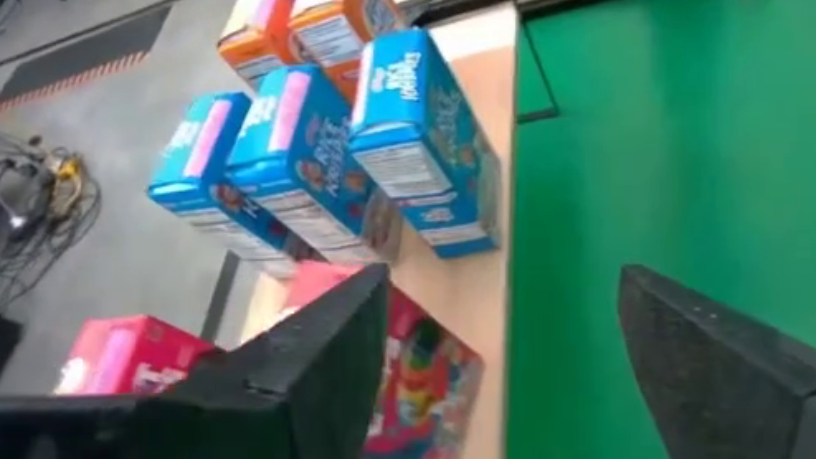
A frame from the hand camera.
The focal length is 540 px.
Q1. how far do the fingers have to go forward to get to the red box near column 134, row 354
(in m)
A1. 0.106

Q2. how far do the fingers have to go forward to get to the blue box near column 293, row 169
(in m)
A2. 0.167

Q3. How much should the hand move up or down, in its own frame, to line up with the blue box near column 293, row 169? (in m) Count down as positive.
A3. 0.027

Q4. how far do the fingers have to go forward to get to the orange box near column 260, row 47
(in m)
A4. 0.275

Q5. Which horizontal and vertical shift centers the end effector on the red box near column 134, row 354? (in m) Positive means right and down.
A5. (-0.158, 0.097)

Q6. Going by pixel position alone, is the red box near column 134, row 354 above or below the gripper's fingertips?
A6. below

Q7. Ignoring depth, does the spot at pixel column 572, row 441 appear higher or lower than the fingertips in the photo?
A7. lower

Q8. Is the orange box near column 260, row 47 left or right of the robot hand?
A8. left

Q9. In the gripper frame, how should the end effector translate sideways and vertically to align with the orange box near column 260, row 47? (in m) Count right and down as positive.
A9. (-0.144, -0.025)

